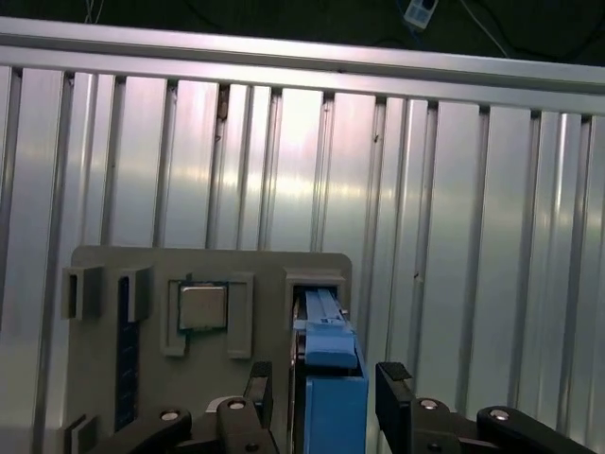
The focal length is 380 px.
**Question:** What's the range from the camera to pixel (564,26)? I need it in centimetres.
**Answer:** ~112.0 cm

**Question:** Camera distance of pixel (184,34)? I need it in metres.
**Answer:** ~0.284 m

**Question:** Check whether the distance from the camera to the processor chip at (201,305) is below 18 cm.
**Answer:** No

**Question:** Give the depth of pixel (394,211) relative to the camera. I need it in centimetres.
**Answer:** ~28.5 cm

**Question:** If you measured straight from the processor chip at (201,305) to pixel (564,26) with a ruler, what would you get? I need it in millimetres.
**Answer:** ~1392 mm

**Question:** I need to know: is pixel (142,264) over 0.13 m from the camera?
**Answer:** Yes

